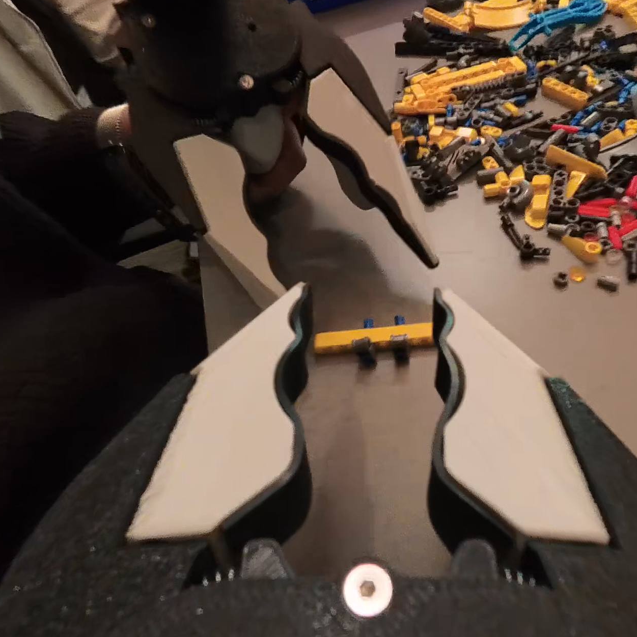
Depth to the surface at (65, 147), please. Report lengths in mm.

308 mm

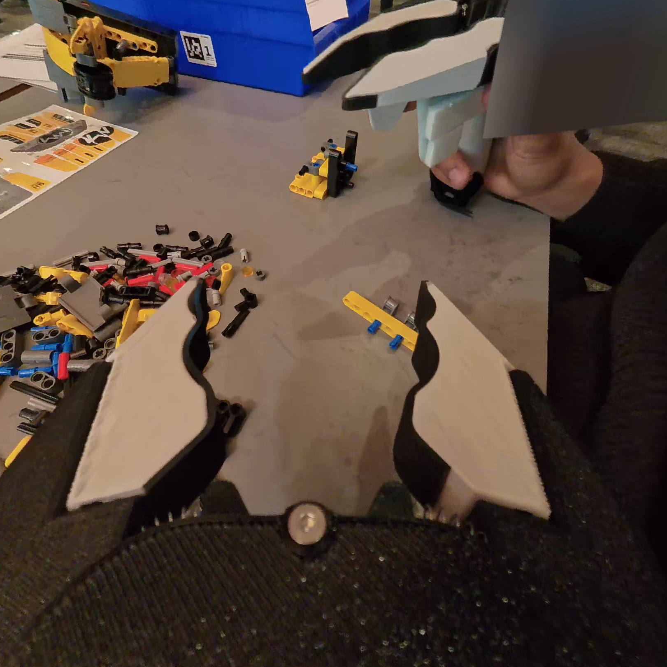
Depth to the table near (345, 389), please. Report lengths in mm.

190 mm

